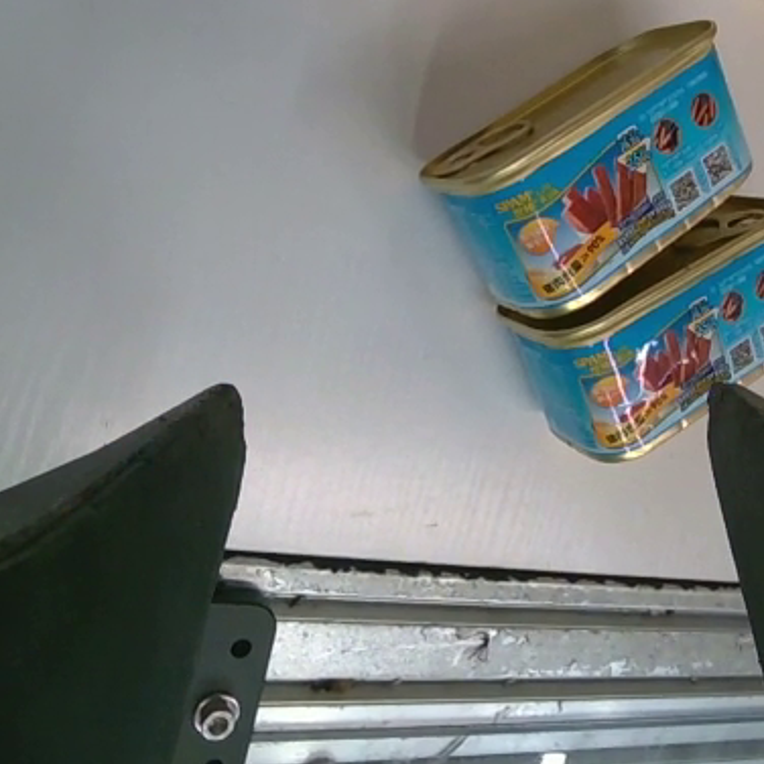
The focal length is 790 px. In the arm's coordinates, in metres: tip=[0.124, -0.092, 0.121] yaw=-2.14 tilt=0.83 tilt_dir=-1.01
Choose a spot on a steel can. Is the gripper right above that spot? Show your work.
Steel can: pixel (567, 192)
Where the gripper would land: (324, 320)
Gap right in the picture ≈ 0.058 m
Gap up in the picture ≈ 0.041 m
Picture right, in the arm's axes = (cos(yaw), sin(yaw)) = (cos(-2.14), sin(-2.14)) = (-0.539, -0.842)
Picture up, in the arm's axes = (-sin(yaw), cos(yaw)) = (0.842, -0.539)
Move = gap right × picture right + gap up × picture up = 0.058 × (-0.539, -0.842) + 0.041 × (0.842, -0.539) = (0.003, -0.071) m
Target = tip + move = (0.124, -0.092) + (0.003, -0.071) = (0.127, -0.163) m
Length of the move = √(0.003² + (-0.071)²) = 0.071 m
Lined up (within 0.02 m)? 0.071 ≥ 0.02, so no
